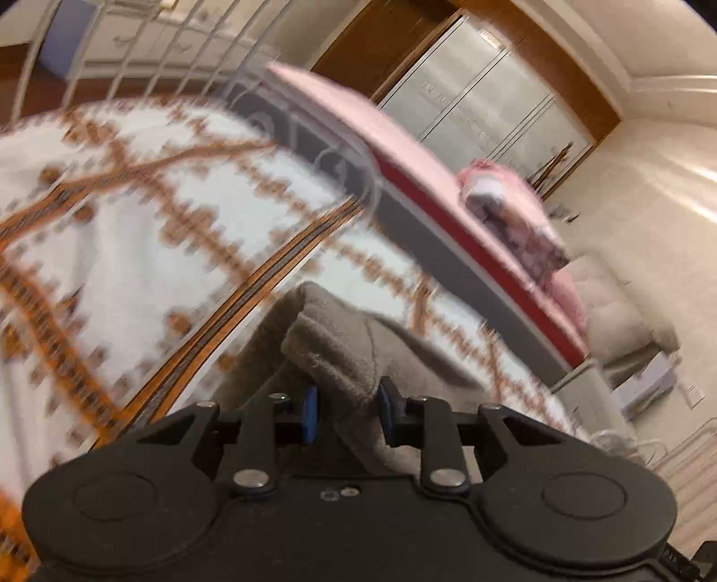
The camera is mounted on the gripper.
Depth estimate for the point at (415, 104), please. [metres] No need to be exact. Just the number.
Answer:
3.2
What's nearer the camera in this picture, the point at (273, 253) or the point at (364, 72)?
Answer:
point at (273, 253)
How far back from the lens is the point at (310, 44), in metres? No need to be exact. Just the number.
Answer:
3.0
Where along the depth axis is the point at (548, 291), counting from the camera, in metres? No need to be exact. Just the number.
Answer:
1.3
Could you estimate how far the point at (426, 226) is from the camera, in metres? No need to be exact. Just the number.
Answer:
1.1
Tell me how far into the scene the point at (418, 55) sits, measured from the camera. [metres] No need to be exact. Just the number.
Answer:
2.9
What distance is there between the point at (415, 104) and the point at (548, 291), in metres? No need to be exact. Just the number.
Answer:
2.8
